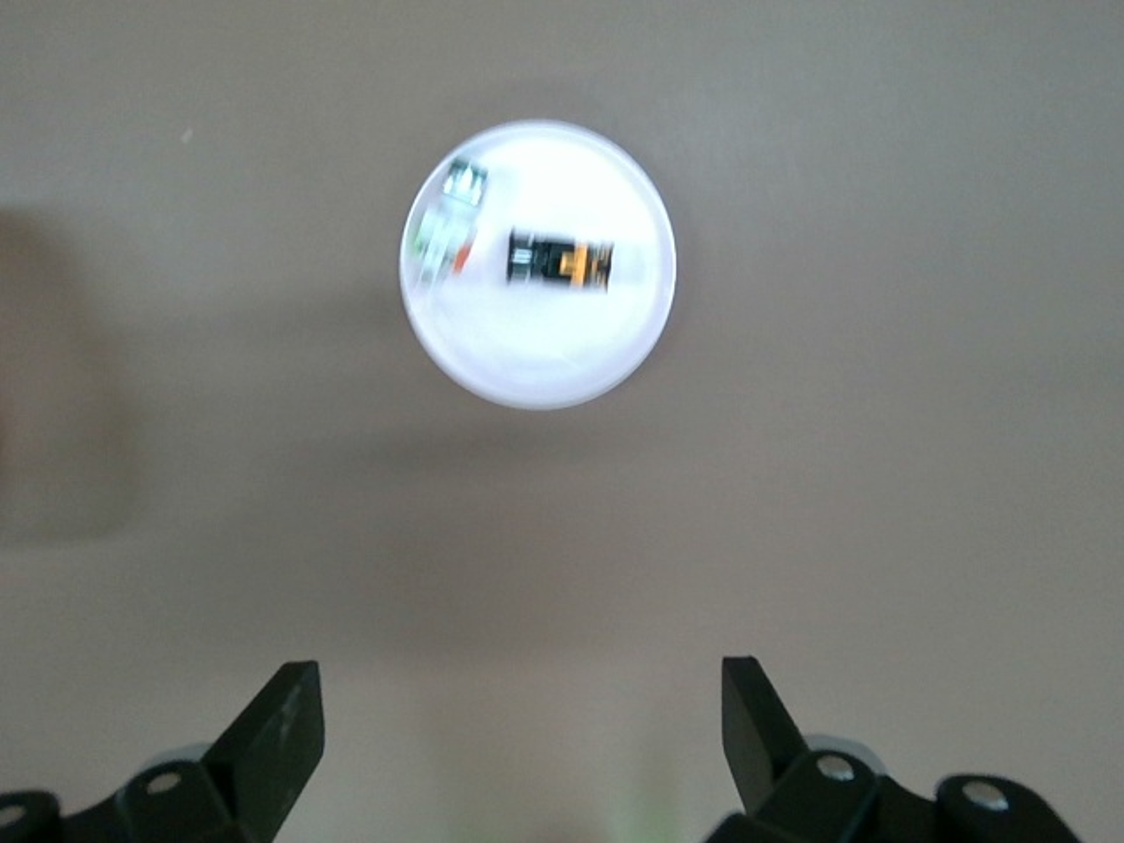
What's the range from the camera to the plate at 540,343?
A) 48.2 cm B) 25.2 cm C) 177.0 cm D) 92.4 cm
A
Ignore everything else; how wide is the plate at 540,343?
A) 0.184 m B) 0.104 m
A
